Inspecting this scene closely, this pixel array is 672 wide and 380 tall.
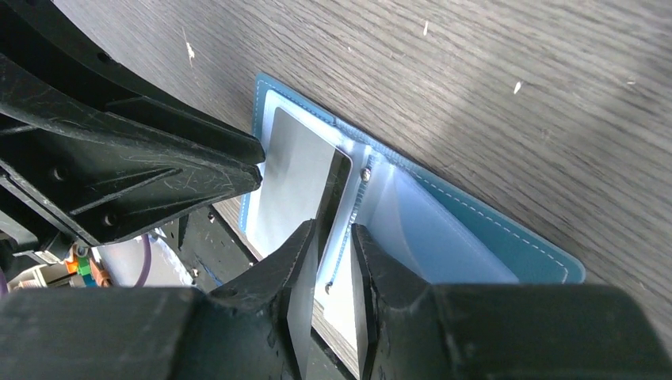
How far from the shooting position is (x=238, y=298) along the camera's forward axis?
7.0 centimetres

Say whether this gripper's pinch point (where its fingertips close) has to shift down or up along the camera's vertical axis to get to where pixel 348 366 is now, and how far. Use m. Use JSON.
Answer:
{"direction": "down", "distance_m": 0.084}

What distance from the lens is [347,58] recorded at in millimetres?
134

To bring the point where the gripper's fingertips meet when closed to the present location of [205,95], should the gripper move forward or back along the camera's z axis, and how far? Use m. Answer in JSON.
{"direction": "forward", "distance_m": 0.069}

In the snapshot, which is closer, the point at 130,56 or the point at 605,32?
the point at 605,32

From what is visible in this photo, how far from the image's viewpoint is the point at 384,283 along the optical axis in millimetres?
81

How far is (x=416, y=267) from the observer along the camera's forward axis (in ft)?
0.429

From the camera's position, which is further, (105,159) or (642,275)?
(105,159)

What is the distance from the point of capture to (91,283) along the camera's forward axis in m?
0.748

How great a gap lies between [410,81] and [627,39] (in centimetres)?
5.8

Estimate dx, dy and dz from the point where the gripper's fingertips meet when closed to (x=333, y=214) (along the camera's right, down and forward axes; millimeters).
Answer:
(1, -7, 5)

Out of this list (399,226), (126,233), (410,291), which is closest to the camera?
(410,291)

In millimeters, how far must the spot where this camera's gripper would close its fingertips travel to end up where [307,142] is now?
41

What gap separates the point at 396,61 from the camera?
0.120 meters

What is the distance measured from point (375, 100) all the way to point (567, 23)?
0.064m

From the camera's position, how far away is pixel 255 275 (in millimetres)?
87

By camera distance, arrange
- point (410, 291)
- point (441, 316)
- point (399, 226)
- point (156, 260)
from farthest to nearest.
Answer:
1. point (156, 260)
2. point (399, 226)
3. point (410, 291)
4. point (441, 316)

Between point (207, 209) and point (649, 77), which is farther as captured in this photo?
point (207, 209)

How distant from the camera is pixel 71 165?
0.465 feet

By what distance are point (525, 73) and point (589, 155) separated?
2.8 centimetres

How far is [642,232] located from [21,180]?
203mm

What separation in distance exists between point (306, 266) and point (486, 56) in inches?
3.37

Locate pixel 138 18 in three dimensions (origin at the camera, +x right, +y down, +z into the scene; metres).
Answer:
(-0.151, -0.130, 0.256)

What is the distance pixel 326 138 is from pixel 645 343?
0.126 meters

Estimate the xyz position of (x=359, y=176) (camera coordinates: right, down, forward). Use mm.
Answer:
(9, -6, 142)

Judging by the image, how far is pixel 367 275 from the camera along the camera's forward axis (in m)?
0.088

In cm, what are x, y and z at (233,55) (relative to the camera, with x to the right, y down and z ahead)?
(-5.7, -7.4, 18.6)
